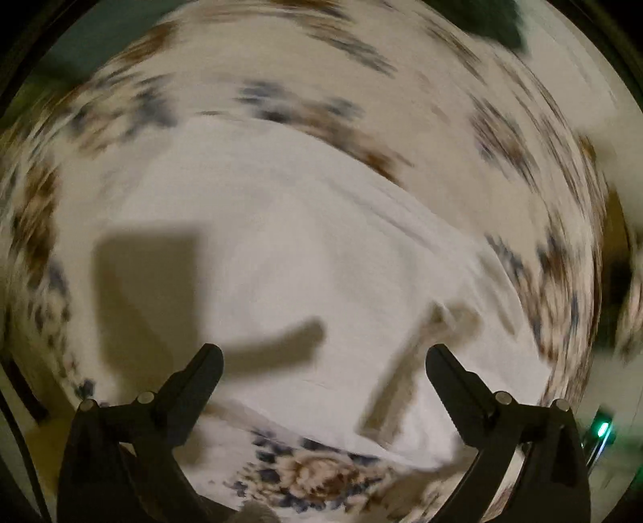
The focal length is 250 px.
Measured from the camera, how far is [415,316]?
0.651 feet

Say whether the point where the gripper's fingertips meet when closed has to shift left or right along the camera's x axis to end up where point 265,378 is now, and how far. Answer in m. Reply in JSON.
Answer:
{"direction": "left", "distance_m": 0.041}

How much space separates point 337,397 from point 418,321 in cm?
9.3

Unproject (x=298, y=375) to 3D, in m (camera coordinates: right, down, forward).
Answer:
(-0.017, 0.077, 0.172)

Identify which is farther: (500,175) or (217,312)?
(500,175)

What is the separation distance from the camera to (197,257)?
167 mm

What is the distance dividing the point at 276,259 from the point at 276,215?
3.4 centimetres

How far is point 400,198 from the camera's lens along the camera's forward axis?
0.697 feet

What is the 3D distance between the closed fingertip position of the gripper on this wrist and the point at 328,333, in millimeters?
51

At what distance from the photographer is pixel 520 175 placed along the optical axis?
282 millimetres

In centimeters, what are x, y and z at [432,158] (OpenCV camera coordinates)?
(12.5, -13.0, 23.8)

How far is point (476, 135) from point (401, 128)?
143 millimetres

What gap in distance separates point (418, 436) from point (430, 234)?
0.203m

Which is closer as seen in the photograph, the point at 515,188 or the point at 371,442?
the point at 371,442

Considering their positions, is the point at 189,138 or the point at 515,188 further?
the point at 515,188

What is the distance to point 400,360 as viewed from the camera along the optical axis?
19.2 cm

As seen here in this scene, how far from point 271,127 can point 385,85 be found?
0.170 metres

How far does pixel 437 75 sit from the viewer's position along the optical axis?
269 millimetres

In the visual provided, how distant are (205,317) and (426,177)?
24.7cm

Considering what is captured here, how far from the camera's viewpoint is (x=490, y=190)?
0.834 ft

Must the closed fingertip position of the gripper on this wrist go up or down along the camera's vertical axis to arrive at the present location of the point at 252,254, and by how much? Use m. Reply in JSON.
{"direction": "up", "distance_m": 0.048}

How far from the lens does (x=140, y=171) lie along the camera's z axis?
0.164m

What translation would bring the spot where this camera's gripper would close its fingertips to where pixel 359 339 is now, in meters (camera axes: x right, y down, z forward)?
(0.029, 0.017, 0.055)

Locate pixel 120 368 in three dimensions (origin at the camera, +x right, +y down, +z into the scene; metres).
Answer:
(-0.176, 0.084, 0.148)

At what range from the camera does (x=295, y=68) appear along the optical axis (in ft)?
0.694
